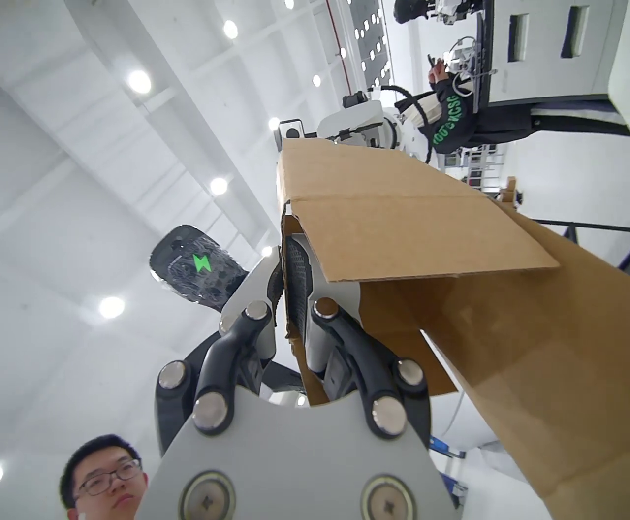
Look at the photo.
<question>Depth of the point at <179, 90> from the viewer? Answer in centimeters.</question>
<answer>~278.8 centimeters.</answer>
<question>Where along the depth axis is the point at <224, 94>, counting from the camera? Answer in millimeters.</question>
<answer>~3281 millimeters.</answer>
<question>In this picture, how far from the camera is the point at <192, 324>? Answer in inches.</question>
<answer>~128.9 inches.</answer>
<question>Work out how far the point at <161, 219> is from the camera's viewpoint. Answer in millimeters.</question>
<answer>~2680 millimeters.</answer>
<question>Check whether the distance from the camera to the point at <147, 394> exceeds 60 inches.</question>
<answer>Yes.</answer>
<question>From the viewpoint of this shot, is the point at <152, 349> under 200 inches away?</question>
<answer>Yes.</answer>
